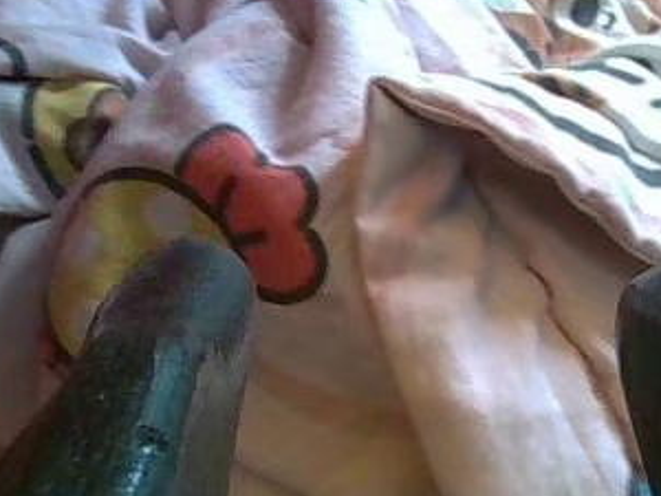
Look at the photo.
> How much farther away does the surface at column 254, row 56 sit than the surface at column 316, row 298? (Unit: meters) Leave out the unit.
0.055
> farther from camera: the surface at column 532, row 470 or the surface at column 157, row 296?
surface at column 532, row 470
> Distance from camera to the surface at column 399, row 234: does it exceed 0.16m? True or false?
true
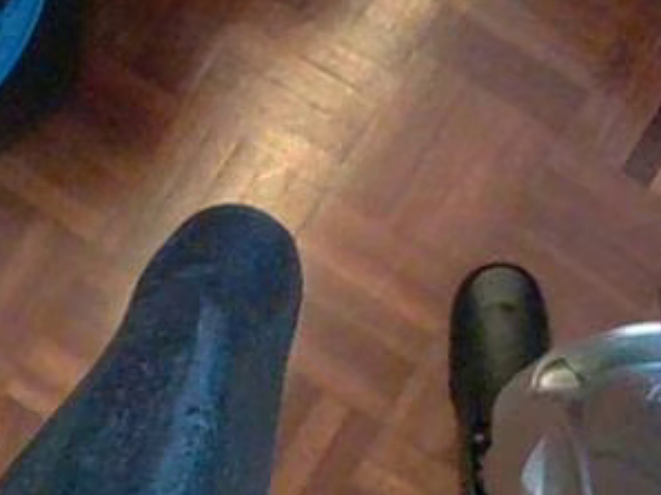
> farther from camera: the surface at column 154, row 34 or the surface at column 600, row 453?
surface at column 154, row 34
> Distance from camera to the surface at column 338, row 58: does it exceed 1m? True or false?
false
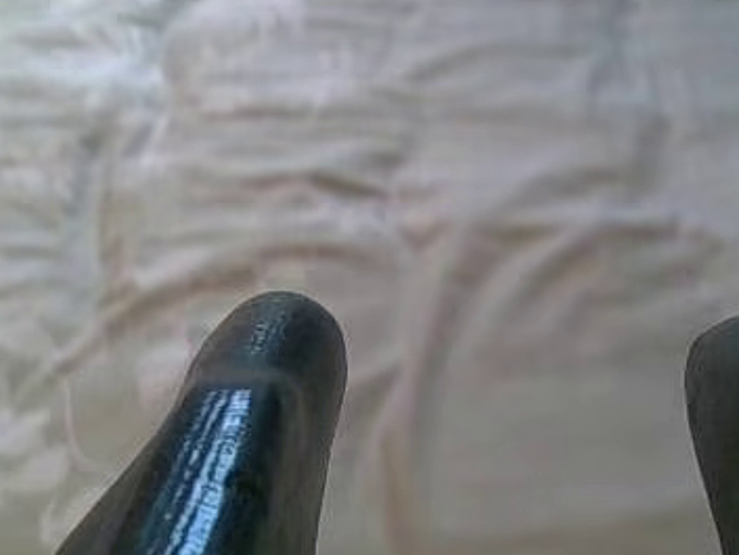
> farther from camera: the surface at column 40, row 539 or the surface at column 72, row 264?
surface at column 72, row 264
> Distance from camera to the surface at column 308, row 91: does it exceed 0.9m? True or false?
false
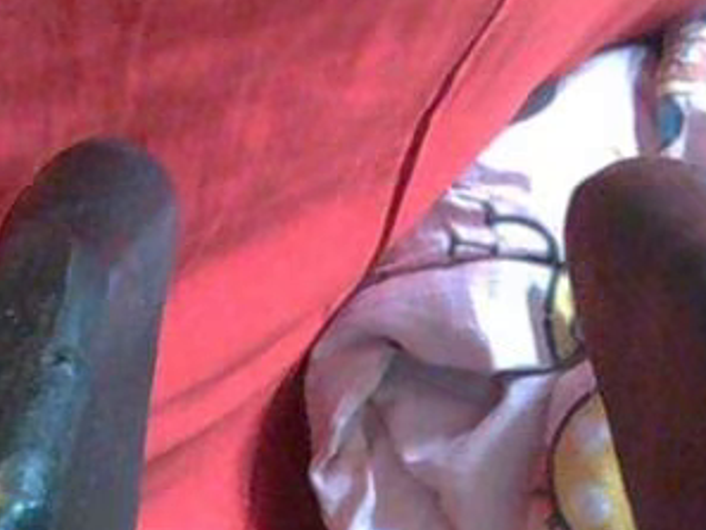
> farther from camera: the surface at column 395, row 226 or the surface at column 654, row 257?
surface at column 395, row 226
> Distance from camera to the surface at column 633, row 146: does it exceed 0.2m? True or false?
true
